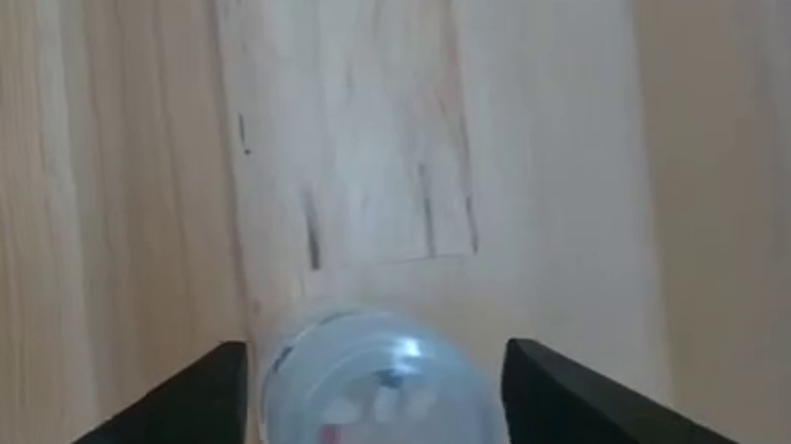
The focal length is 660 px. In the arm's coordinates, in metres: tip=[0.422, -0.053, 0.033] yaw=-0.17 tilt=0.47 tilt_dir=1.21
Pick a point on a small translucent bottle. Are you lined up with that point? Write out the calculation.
Small translucent bottle: at (384, 430)
Spot straight below the gripper: (378, 369)
Offset right in the image ≈ -0.003 m
Offset up in the image ≈ -0.007 m
Image right, in the arm's axes = (cos(yaw), sin(yaw)) = (cos(-0.17), sin(-0.17)) = (0.986, -0.169)
Image up, in the arm's axes = (-sin(yaw), cos(yaw)) = (0.169, 0.986)
Move = offset right × image right + offset up × image up = -0.003 × (0.986, -0.169) + (-0.007) × (0.169, 0.986) = (-0.004, -0.006) m
Target = tip + move = (0.422, -0.053) + (-0.004, -0.006) = (0.418, -0.059) m
Length of the move = √((-0.004)² + (-0.006)²) = 0.007 m
Lined up (within 0.02 m)? 0.007 < 0.02, so yes
